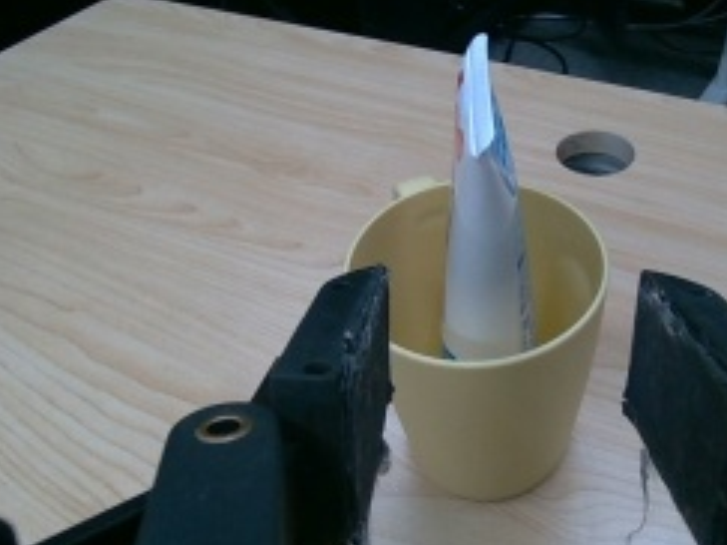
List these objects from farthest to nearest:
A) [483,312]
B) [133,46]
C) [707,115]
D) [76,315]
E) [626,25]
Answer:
[626,25] → [133,46] → [707,115] → [76,315] → [483,312]

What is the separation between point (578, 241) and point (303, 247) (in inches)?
7.73

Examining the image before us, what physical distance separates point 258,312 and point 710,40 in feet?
5.902

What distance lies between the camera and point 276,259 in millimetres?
380

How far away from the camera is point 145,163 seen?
0.476 metres

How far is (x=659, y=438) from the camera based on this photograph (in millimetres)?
89

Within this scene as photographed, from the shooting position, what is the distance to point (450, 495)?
25.7 cm

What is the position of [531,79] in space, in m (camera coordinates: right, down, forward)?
(0.125, -0.144, 0.477)

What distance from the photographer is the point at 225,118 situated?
0.503 metres

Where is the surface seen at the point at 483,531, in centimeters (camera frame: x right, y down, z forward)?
(4.6, 10.0, 24.4)

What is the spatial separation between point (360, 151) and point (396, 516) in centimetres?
25.8

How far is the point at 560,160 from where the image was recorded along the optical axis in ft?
1.384

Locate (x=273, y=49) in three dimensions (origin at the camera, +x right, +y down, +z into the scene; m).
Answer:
(-0.073, -0.188, 0.573)

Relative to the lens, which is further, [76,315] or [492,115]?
[76,315]

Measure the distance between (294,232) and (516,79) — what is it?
0.213 metres

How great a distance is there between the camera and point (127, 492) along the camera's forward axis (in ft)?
0.953

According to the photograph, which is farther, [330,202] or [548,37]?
[548,37]

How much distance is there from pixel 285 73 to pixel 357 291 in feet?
1.558

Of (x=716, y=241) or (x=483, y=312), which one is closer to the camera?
(x=483, y=312)

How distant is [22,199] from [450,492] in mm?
361

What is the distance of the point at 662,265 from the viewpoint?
0.323 m

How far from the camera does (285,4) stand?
1541mm

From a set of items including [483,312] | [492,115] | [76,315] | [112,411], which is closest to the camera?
[492,115]
